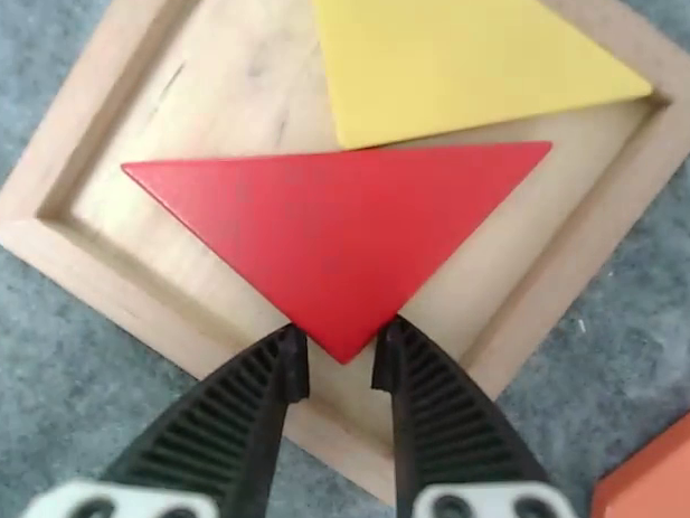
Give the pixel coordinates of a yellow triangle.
[455, 55]
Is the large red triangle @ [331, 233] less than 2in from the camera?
No
